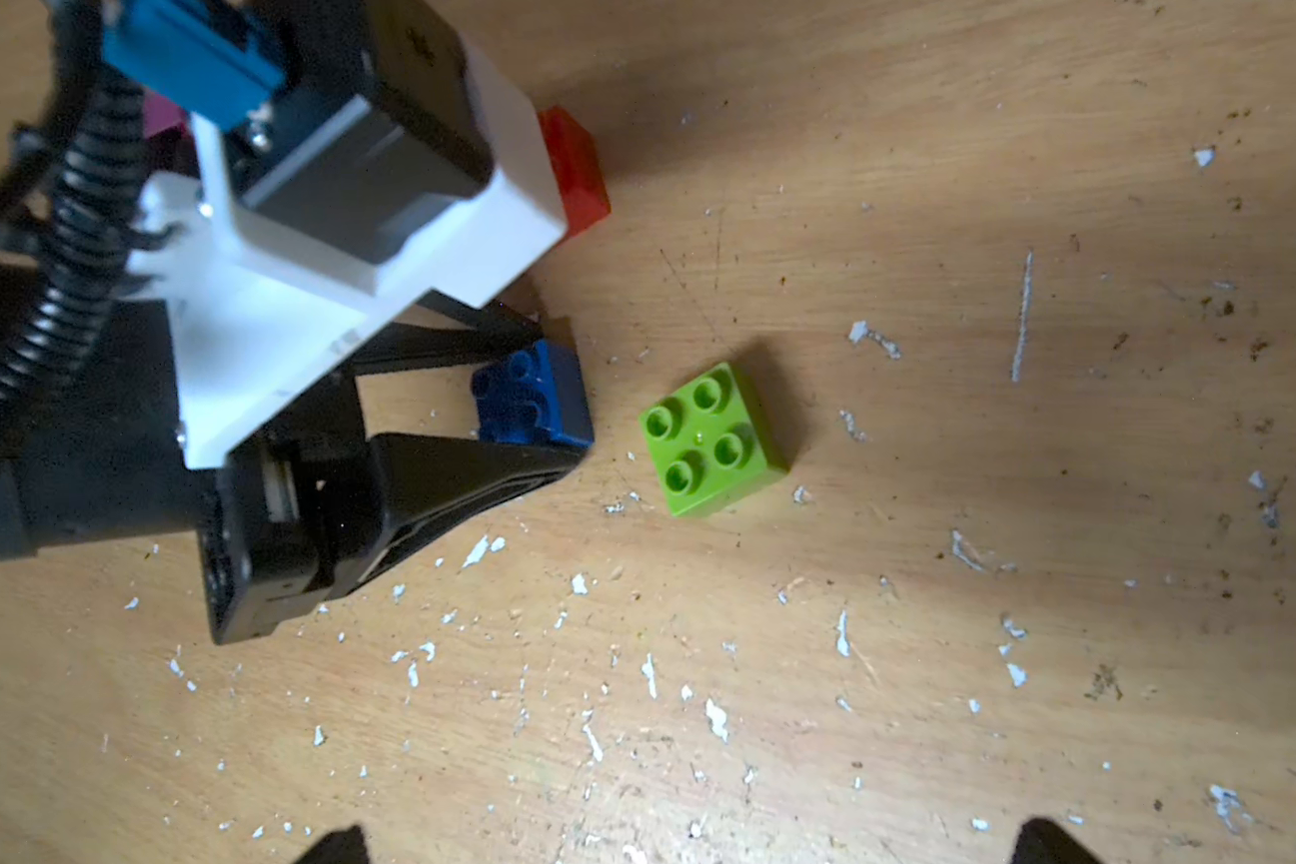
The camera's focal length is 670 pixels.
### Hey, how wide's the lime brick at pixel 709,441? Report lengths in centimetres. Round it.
3

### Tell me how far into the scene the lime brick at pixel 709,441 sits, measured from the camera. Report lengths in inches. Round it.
7

